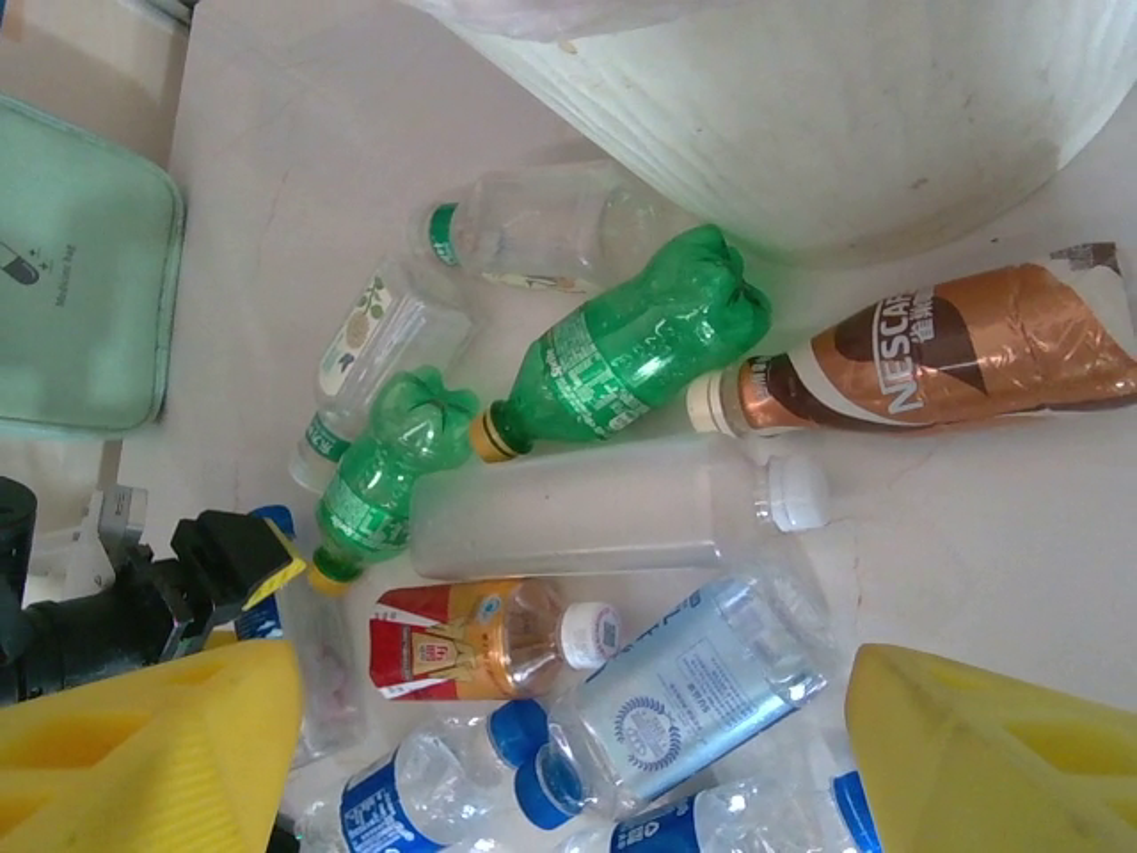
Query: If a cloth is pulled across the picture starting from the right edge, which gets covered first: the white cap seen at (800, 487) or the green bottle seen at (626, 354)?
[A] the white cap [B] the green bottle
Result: [A] the white cap
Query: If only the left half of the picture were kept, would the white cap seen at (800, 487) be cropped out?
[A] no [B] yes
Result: [B] yes
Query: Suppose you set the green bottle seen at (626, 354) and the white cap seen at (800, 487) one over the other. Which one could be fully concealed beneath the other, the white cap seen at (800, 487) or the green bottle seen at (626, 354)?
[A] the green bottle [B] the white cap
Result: [B] the white cap
